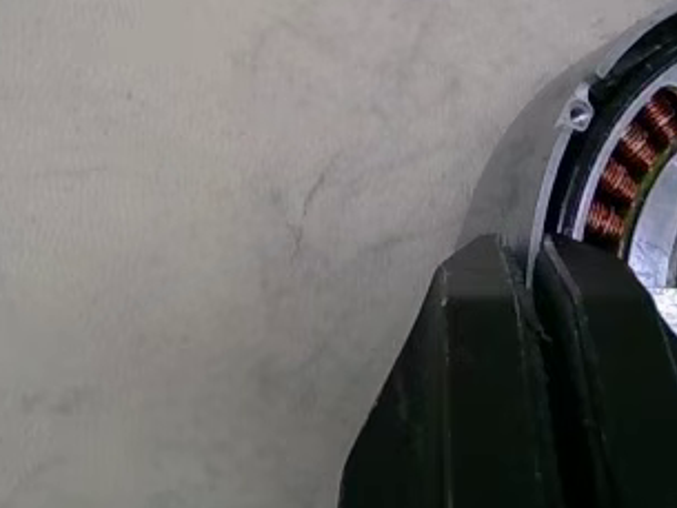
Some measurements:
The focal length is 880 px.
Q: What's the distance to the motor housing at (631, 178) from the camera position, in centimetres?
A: 10.6 cm
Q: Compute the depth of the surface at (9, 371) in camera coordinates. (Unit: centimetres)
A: 11.2 cm
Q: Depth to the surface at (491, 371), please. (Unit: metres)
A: 0.068 m
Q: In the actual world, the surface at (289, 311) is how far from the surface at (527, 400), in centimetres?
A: 5.9 cm
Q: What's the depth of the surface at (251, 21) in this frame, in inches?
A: 4.9 in
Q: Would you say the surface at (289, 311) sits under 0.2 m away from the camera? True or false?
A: true
